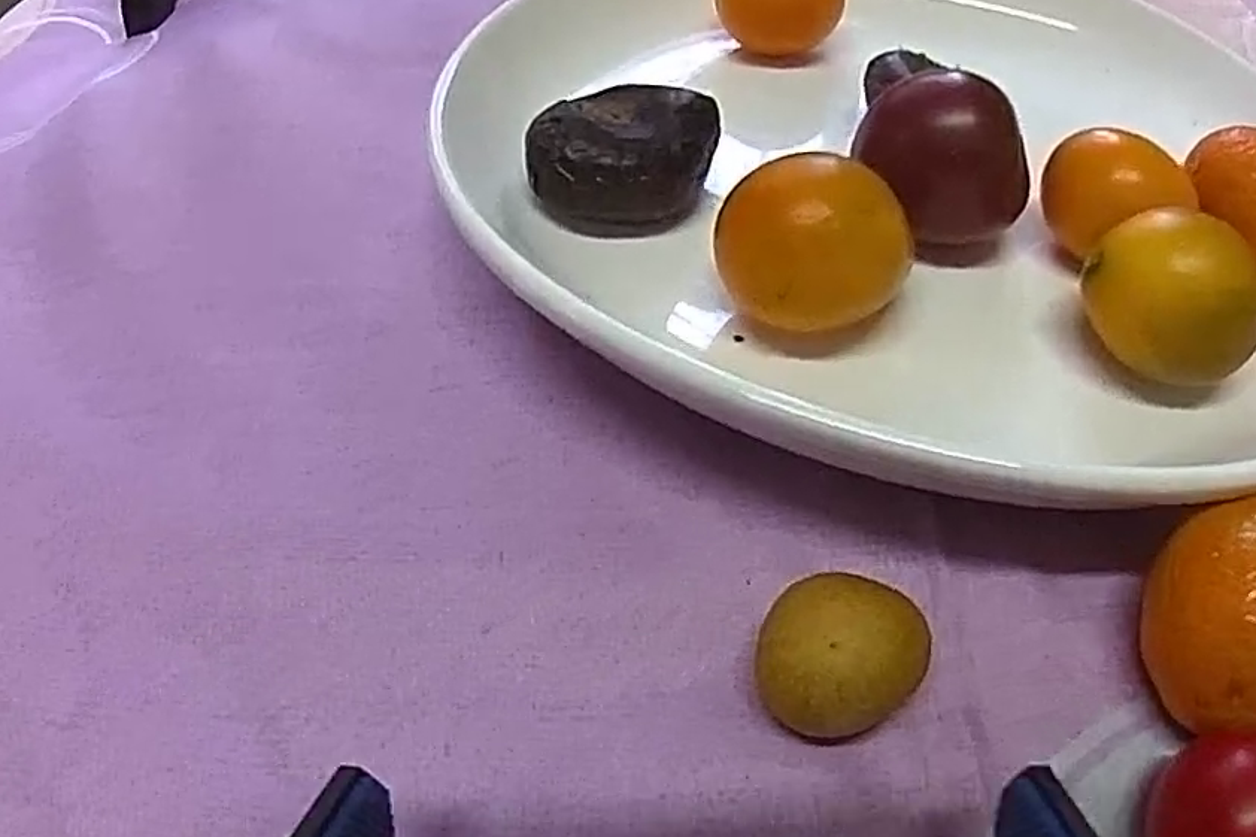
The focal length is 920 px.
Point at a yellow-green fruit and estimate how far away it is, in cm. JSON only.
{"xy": [840, 648], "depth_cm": 13.4}
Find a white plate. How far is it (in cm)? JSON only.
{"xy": [982, 385], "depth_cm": 18.0}
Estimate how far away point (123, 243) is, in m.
0.211
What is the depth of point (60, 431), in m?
0.175
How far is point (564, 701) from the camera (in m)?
0.147
